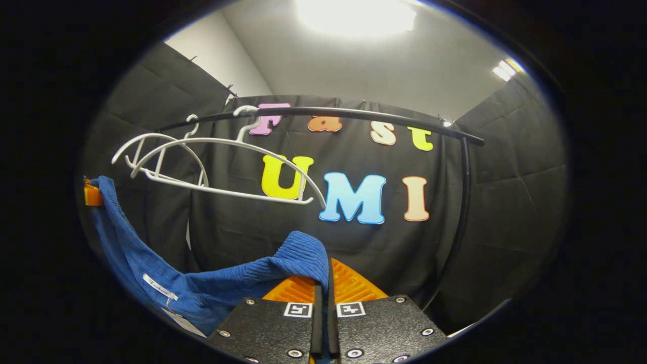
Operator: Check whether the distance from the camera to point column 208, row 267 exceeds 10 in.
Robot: Yes.
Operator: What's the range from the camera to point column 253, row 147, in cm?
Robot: That's 25.1 cm.
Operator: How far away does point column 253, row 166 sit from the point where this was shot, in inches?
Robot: 36.1 in, roughly.
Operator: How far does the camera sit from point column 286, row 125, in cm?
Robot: Estimated at 100.9 cm.
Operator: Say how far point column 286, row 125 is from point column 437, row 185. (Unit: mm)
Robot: Around 1067 mm, point to point.
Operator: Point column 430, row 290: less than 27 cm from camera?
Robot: No.
